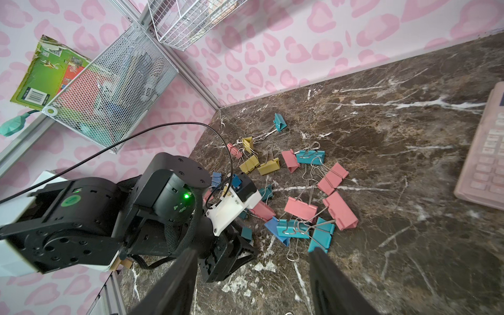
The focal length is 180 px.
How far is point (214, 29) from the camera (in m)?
0.55
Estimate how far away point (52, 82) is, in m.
0.46
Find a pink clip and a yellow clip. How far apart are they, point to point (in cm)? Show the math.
Pink clip: pixel (291, 161), depth: about 37.9 cm
Yellow clip: pixel (270, 166), depth: about 41.0 cm
Gap in the image plane: about 4.3 cm
Depth gap = 41.0 - 37.9 = 3.1 cm
Distance = sqrt(gap in the image plane^2 + depth gap^2) = sqrt(4.3^2 + 3.1^2) = 5.3 cm
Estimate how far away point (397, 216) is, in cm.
23.6
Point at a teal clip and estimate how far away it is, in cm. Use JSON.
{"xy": [281, 125], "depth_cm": 47.0}
